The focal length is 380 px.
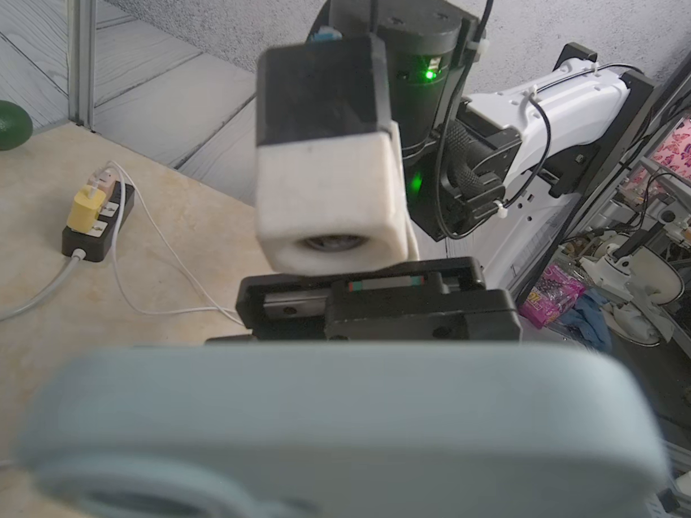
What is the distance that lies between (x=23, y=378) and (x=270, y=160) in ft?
1.421

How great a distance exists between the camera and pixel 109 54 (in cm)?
70.4

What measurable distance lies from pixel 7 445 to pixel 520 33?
2.764ft

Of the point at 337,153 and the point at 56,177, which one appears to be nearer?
the point at 337,153

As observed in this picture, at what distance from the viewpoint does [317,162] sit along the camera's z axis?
0.240ft

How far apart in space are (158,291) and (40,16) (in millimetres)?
476

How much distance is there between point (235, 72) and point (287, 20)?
0.131 meters

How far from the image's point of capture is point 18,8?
1.876ft

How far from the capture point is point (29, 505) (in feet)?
0.990

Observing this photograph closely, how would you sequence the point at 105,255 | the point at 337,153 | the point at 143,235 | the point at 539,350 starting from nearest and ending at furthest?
the point at 539,350 < the point at 337,153 < the point at 105,255 < the point at 143,235

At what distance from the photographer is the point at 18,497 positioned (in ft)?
0.991

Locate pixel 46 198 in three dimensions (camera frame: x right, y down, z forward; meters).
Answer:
(-0.426, -0.080, 0.542)

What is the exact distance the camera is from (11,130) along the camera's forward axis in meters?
0.560

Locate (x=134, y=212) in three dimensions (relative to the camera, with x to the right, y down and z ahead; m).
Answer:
(-0.332, -0.068, 0.598)

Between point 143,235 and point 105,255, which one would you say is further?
point 143,235

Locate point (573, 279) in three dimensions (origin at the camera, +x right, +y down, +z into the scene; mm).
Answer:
(532, 46, 885)

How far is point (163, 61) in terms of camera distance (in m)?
0.709

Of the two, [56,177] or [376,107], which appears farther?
[56,177]

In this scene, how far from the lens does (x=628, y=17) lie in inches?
24.75

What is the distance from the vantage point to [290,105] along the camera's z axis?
0.076m

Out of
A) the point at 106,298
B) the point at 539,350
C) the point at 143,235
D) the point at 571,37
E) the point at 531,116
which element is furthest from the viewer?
the point at 571,37

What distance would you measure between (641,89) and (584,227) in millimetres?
479

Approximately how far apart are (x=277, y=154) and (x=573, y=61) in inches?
14.94
